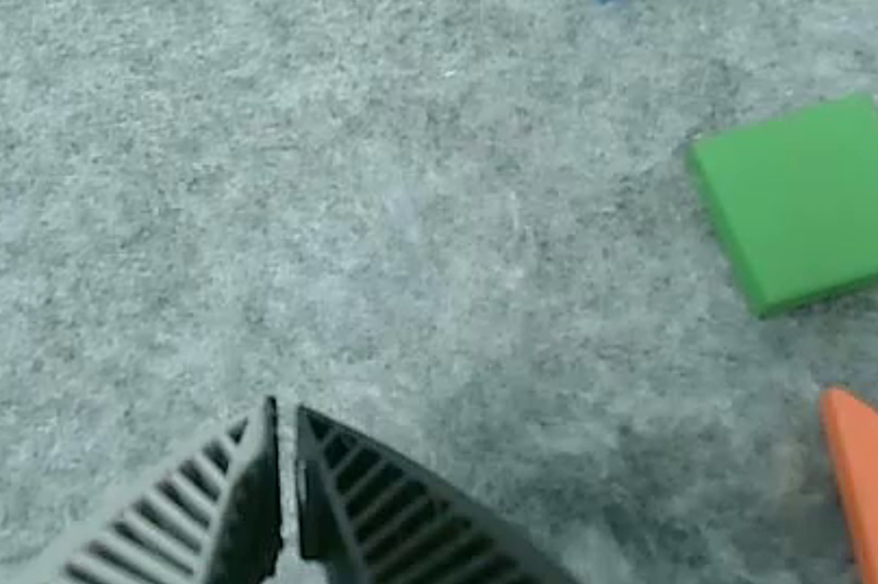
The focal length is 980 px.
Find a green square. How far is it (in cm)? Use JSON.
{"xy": [816, 200], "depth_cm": 18.3}
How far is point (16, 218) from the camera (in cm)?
22.8
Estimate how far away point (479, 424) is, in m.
0.184
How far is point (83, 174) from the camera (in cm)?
23.1
